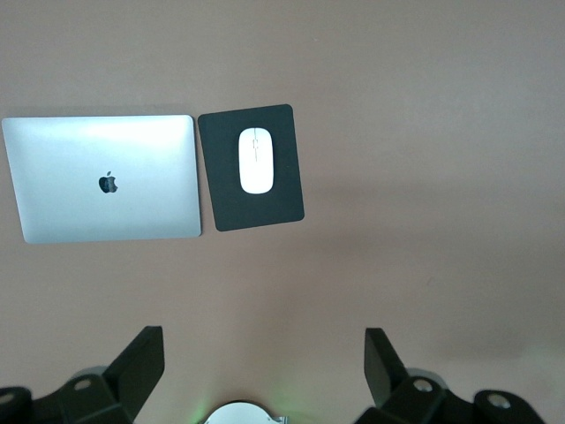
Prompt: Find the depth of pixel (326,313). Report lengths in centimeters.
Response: 68.1 cm

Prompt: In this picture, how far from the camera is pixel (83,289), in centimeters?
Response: 62.1 cm

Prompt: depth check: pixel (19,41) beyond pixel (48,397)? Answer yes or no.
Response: yes

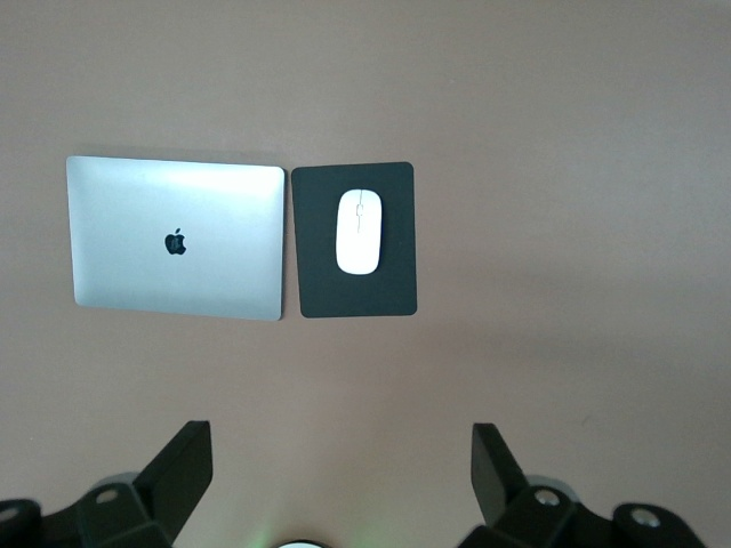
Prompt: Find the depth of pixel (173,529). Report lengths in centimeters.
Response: 12.0 cm

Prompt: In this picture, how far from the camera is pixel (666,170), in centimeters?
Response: 56.9 cm

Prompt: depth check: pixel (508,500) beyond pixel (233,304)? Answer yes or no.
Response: no

